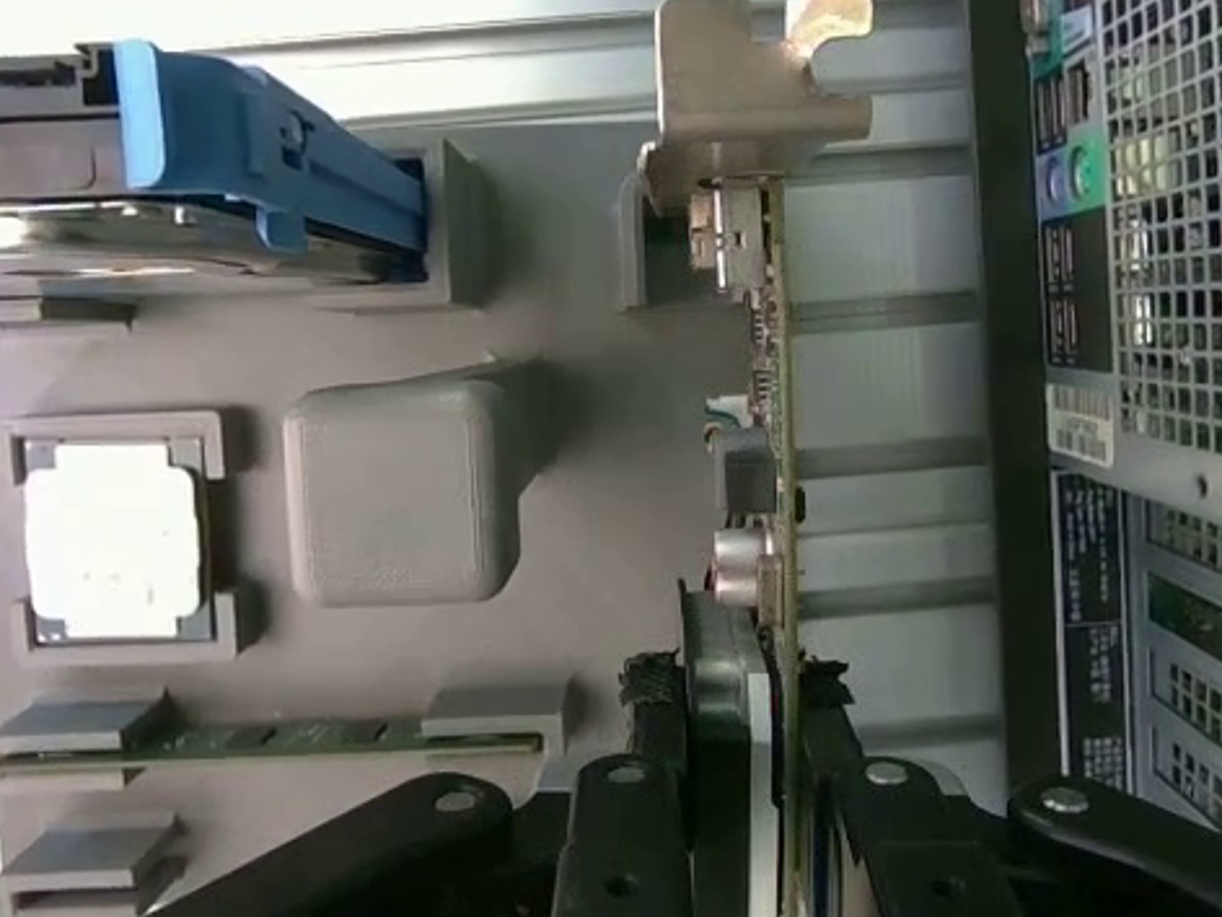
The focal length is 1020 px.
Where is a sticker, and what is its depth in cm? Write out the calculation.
Position in the image: (1080, 410)
Edges: (1080, 387), (1080, 459)
Apparent size = 459 - 387 = 72 px
Physical size ≈ 1.8 cm
Distance from the camera = focal length × physical size / apparent size = 1020 × 1.8 / 72 = 25.5 cm
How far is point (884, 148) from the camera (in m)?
0.274
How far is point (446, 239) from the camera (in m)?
0.230
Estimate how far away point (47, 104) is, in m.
0.119
